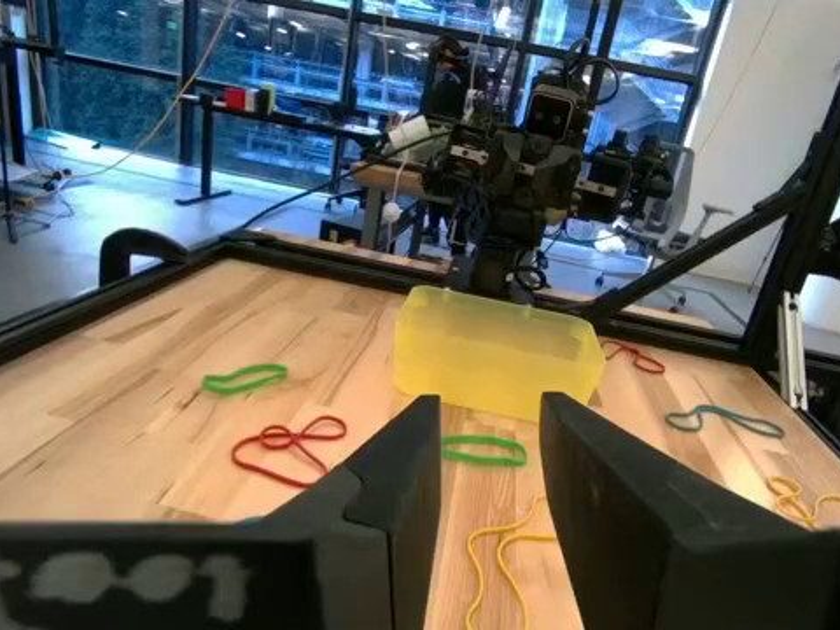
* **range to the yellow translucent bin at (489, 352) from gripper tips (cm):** 37.7
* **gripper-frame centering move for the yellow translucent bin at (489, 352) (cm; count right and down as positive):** 2.6, 13.6
